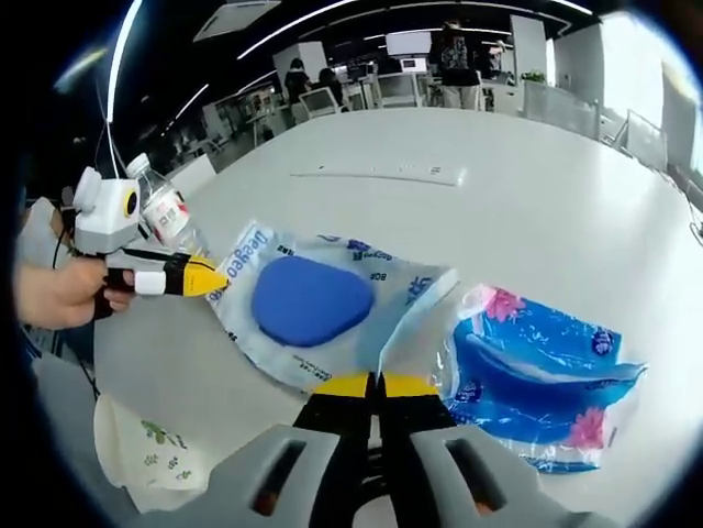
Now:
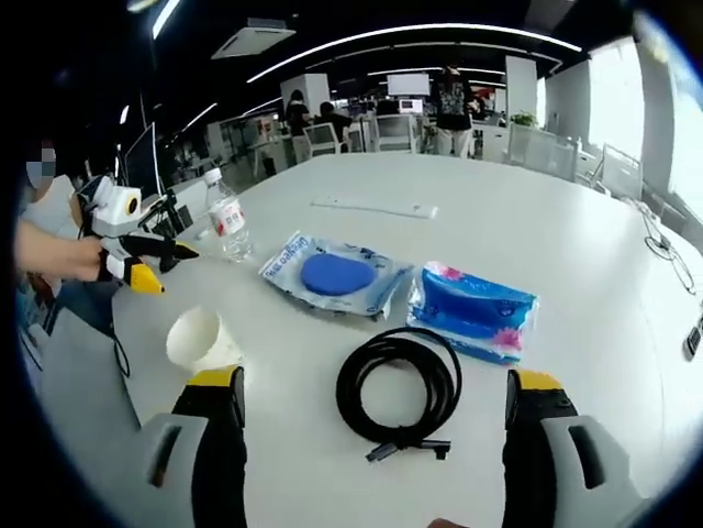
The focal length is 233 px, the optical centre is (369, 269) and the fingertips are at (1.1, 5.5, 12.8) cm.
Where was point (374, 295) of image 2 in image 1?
[370, 344]
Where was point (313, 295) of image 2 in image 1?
[267, 344]
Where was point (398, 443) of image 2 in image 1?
out of view
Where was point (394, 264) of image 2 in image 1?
[403, 270]
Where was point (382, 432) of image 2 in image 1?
out of view
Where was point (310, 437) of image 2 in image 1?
out of view
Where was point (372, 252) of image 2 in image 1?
[366, 247]
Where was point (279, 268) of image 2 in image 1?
[226, 287]
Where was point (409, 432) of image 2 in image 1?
out of view
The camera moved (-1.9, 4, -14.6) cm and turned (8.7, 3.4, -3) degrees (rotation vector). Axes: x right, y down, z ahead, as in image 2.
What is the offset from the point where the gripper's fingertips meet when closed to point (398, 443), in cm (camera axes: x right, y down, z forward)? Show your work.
In image 1: out of view, so can't triangulate
Depth ≈ 13.8 cm
Right of the camera ≈ 2.2 cm
Down from the camera ≈ 13.1 cm
Offset = (right, down, depth) − fingertips = (2.2, 13.1, 13.8) − (1.1, 5.5, 12.8) = (1.1, 7.6, 1.0) cm
If I closed now, would that point be between the fingertips? no
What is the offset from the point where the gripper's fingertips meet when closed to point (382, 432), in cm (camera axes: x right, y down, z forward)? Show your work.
In image 1: out of view, so can't triangulate
Depth ≈ 15.0 cm
Right of the camera ≈ 1.1 cm
Down from the camera ≈ 12.9 cm
Offset = (right, down, depth) − fingertips = (1.1, 12.9, 15.0) − (1.1, 5.5, 12.8) = (0.0, 7.4, 2.2) cm
If I closed now, would that point be between the fingertips? no
